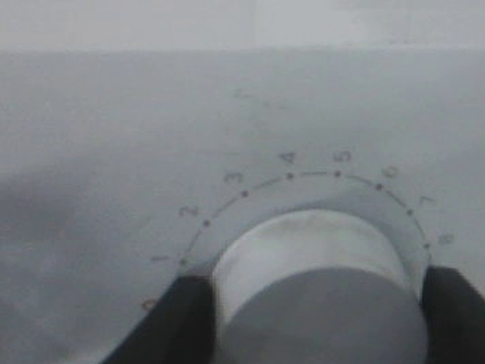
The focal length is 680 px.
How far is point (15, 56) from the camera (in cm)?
10.2
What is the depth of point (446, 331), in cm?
10.0
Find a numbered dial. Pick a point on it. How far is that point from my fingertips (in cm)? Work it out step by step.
Where the fingertips would meet: at (307, 327), depth ≈ 12.0 cm
Numbered dial: at (312, 359), depth ≈ 10.8 cm
Ahead = object depth − fingertip depth = 10.8 − 12.0 = -1.2 cm
Right of the fingertips ≈ 0.1 cm
Down from the fingertips ≈ 0.2 cm
Straight-line distance = √(ahead² + right² + down²) = √((-1.2)² + 0.1² + 0.2²) = 1.2 cm
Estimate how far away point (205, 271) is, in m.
0.117
